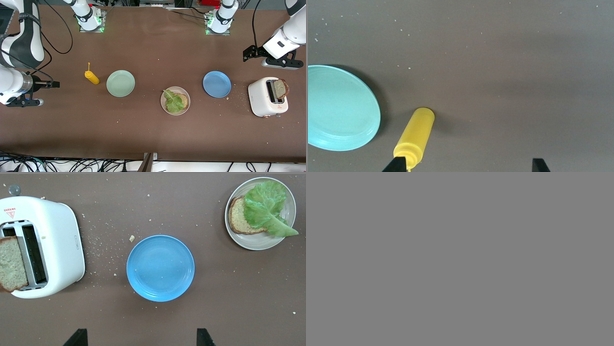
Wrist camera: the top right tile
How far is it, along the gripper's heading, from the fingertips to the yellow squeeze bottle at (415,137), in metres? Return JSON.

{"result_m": 0.206}

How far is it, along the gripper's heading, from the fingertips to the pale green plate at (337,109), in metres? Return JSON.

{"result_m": 0.298}

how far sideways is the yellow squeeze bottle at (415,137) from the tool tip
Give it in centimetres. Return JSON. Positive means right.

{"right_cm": -11.0}

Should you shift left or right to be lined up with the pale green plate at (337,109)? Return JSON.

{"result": "left"}

